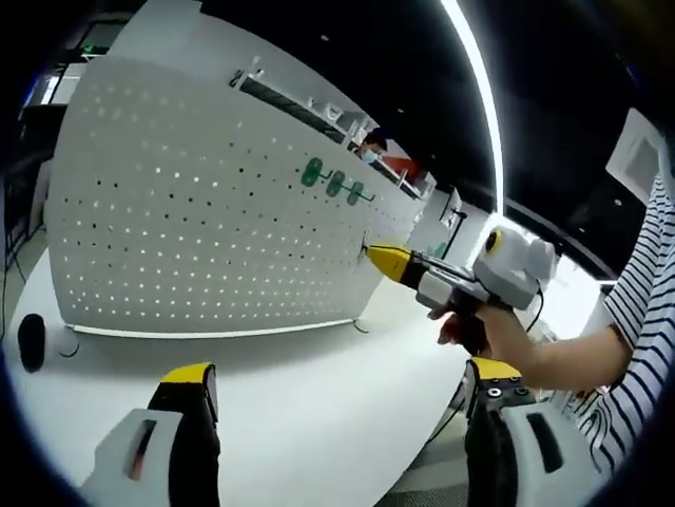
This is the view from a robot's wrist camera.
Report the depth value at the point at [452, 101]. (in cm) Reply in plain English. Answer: Seen from the camera, the point at [452, 101] lies at a depth of 212.2 cm.
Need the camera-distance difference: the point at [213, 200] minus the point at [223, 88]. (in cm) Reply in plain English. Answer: Along the viewing axis, the point at [213, 200] lies beyond the point at [223, 88] by 6.9 cm.
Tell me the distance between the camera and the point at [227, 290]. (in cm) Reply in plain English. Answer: The scene depth at the point at [227, 290] is 31.7 cm.
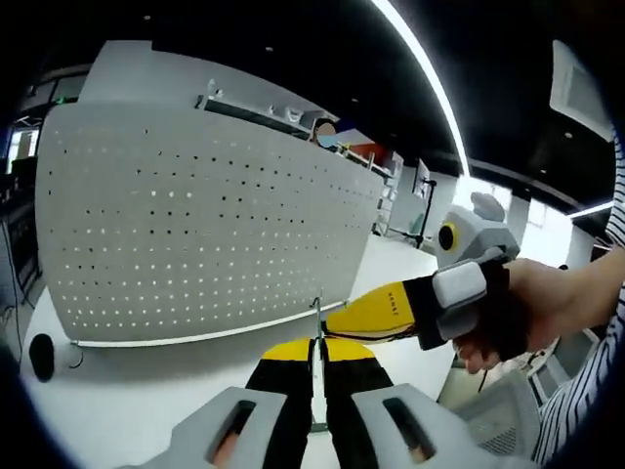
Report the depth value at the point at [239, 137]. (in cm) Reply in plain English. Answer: Seen from the camera, the point at [239, 137] lies at a depth of 25.2 cm.
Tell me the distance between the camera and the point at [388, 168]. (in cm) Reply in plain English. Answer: The scene depth at the point at [388, 168] is 444.7 cm.
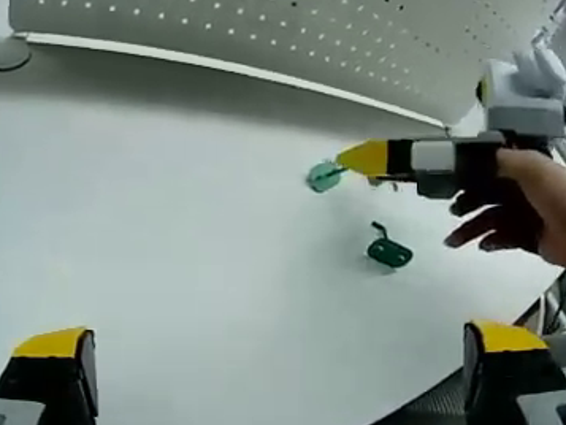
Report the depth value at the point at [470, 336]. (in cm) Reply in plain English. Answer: Seen from the camera, the point at [470, 336] lies at a depth of 9.8 cm.
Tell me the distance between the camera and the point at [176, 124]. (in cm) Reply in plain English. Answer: The scene depth at the point at [176, 124] is 27.9 cm.
